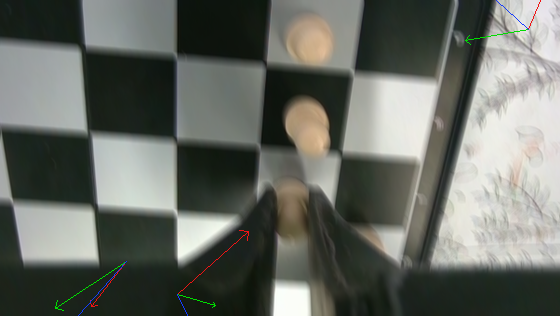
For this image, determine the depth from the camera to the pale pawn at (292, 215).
5.4 inches
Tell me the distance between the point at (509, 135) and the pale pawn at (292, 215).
4.1 inches
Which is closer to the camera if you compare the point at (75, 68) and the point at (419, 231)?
the point at (75, 68)
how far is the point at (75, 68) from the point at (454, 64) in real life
5.3 inches
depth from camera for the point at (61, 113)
5.9 inches
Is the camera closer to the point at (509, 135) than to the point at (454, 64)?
no
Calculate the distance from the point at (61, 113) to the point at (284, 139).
3.3 inches
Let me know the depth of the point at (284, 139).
6.0 inches
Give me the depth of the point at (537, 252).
7.5 inches
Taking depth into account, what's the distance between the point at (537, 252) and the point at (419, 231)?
2.9 inches
